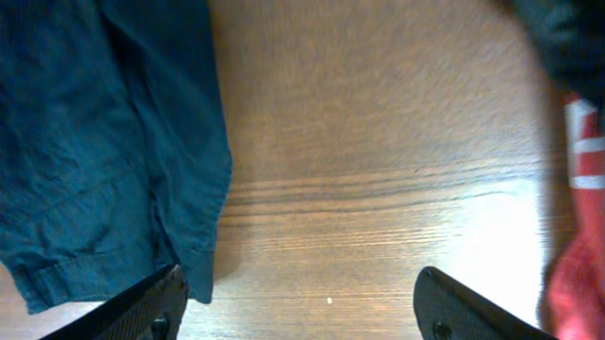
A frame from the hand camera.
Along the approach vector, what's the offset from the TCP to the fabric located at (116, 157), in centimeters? 14 cm
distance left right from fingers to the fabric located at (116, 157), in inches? 6 in to the left
